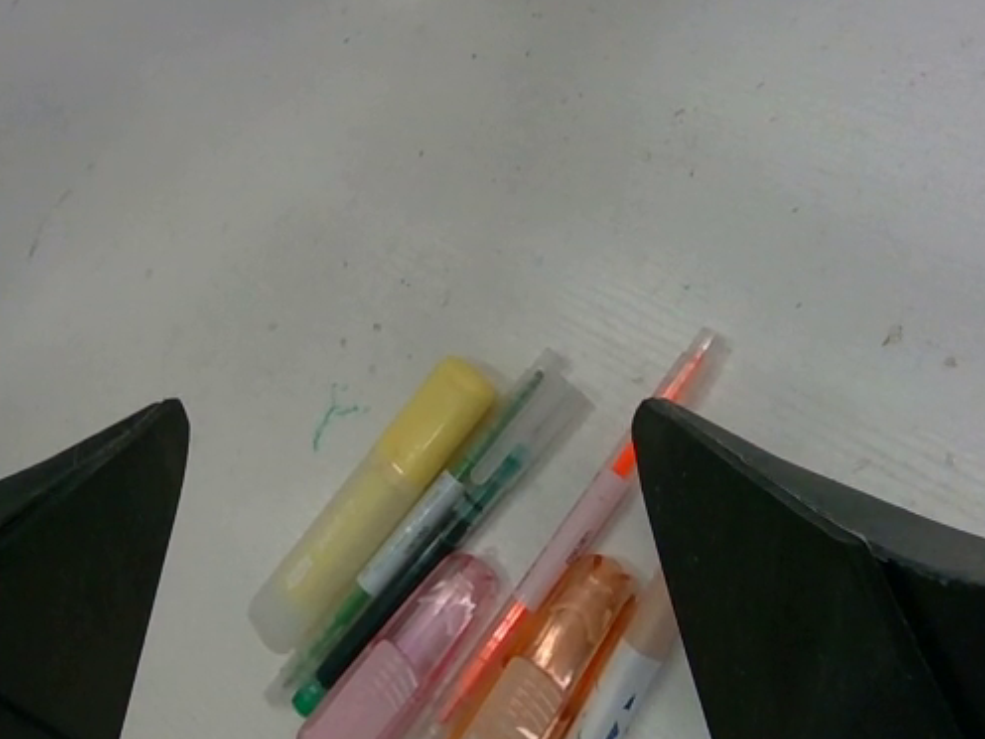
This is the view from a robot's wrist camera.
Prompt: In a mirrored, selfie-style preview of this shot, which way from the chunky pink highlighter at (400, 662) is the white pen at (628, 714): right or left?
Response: left

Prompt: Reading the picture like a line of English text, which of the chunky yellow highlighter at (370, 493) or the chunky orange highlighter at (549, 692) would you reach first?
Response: the chunky yellow highlighter

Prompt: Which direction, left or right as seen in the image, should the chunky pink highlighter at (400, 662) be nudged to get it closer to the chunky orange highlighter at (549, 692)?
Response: right

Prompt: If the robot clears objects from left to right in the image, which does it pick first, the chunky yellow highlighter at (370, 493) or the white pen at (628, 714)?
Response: the chunky yellow highlighter

